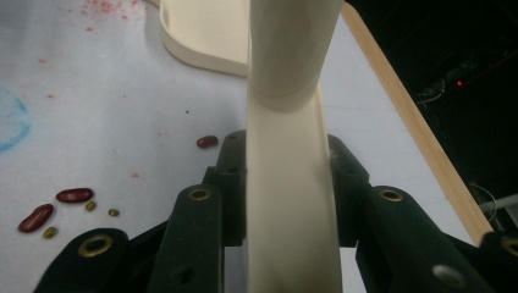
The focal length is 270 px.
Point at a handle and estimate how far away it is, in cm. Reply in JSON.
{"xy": [287, 151], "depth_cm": 8.8}
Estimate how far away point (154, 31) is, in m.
0.228
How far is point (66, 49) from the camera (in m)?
0.184
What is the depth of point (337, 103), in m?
0.294
